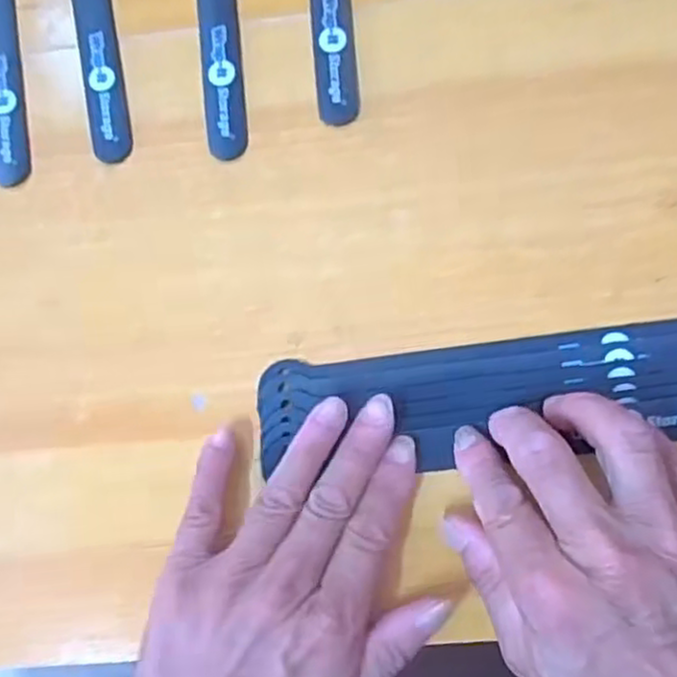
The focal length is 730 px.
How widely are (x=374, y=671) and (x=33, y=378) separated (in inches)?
8.09

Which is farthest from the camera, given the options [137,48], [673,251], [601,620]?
[137,48]

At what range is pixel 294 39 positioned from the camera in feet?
1.223

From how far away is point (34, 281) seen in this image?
1.178ft

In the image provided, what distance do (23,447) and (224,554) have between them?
4.55 inches

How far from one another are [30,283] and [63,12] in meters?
0.140

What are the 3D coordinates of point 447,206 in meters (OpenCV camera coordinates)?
(0.050, -0.059, 0.346)

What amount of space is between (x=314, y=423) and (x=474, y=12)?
209 millimetres

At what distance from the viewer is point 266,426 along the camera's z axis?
1.070 ft

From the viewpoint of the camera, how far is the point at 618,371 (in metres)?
0.317

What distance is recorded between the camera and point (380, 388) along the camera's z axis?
0.330m

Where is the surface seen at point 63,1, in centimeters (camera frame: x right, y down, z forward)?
(-13.8, -16.6, 39.1)

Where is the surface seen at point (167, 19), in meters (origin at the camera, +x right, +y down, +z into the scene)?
(-0.084, -0.155, 0.385)

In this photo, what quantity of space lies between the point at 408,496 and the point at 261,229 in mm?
145

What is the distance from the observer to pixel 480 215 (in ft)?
1.126

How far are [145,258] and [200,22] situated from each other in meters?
0.120

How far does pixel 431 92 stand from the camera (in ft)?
1.178

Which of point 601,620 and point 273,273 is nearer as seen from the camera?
point 601,620

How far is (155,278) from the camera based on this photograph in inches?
14.05

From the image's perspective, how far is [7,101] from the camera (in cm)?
38.0

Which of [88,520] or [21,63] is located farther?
[21,63]

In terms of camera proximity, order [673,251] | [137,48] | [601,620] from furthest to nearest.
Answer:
[137,48], [673,251], [601,620]
